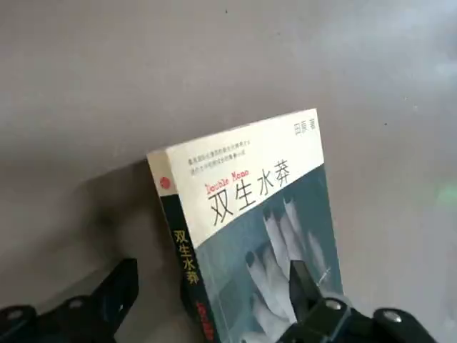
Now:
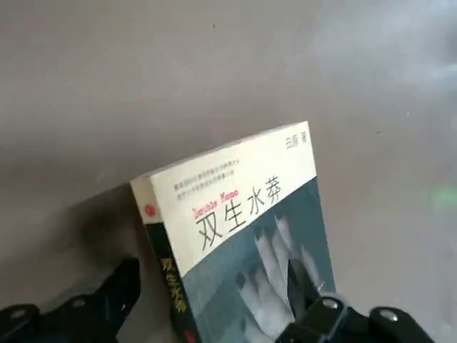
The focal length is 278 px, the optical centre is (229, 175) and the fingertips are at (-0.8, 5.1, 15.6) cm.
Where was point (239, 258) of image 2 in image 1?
[249, 237]
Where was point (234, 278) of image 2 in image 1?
[244, 255]
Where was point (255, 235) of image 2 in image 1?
[264, 215]
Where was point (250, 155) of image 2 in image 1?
[260, 137]
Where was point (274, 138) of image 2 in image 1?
[283, 123]
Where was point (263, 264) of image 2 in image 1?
[271, 243]
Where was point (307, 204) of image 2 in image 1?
[315, 191]
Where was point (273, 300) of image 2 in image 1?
[281, 281]
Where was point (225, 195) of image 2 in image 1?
[236, 174]
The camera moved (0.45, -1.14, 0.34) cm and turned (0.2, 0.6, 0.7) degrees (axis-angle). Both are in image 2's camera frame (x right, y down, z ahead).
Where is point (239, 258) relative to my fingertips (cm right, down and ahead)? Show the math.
Same point in image 1: (249, 237)
Lens distortion: small
With the camera's turn undone = (249, 237) rotated by (-0.2, -0.6, -0.7) degrees = (247, 238)
Disparity in y = 238 - 258 = -20 px
Pixels from centre = 238 - 175 = 63 px
Depth = (focal length * move down - pixels from centre * move ahead) / disparity = (278 * (-1.14) - 63 * 0.34) / (-20) = (-316.92 - 21.42) / (-20) = -338.34 / (-20) = 16.9 cm
Right of the camera = (x - centre x) * depth / focal length = (239 - 229) * 16.9 / 278 = 0.6 cm
Down from the camera = (y - centre y) * depth / focal length = (258 - 175) * 16.9 / 278 = 5.0 cm
Offset = (right, down, depth) - fingertips = (0.6, 5.0, 16.9) - (-0.8, 5.1, 15.6) = (1.4, -0.1, 1.3) cm
Between the fingers? maybe
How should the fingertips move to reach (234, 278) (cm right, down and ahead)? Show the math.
Same point in image 1: (244, 255)
Lens distortion: small
With the camera's turn undone = (244, 255) rotated by (-0.2, -0.6, -0.7) degrees = (242, 256)
Disparity in y = 256 - 278 = -22 px
Pixels from centre = 256 - 175 = 81 px
Depth = (focal length * move down - pixels from centre * move ahead) / disparity = (278 * (-1.14) - 81 * 0.34) / (-22) = (-316.92 - 27.54) / (-22) = -344.46 / (-22) = 15.7 cm
Right of the camera = (x - centre x) * depth / focal length = (234 - 229) * 15.7 / 278 = 0.3 cm
Down from the camera = (y - centre y) * depth / focal length = (278 - 175) * 15.7 / 278 = 5.8 cm
Offset = (right, down, depth) - fingertips = (0.3, 5.8, 15.7) - (-0.8, 5.1, 15.6) = (1.1, 0.7, 0.1) cm
Between the fingers? yes
